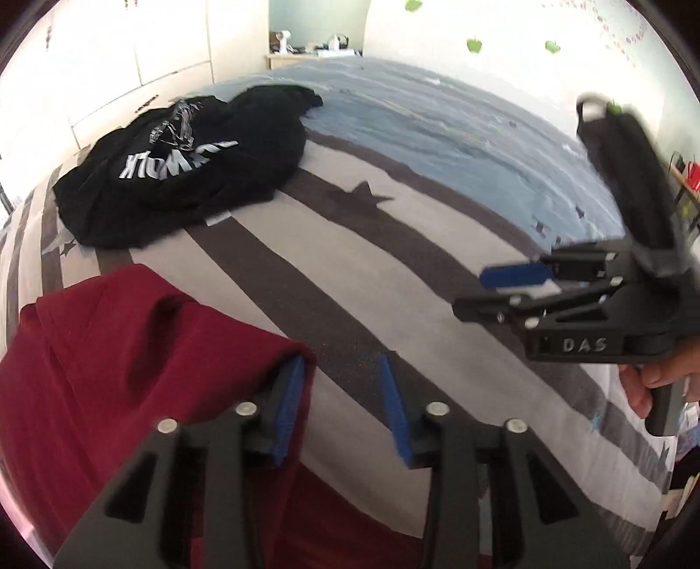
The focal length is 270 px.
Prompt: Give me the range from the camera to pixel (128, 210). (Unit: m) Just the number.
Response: 0.239

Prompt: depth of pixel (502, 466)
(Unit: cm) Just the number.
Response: 5.9

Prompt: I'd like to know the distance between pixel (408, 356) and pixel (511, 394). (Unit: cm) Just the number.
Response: 10.9

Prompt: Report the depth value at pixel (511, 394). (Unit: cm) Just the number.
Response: 19.8

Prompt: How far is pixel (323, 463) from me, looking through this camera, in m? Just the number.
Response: 0.162

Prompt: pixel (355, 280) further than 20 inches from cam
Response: No

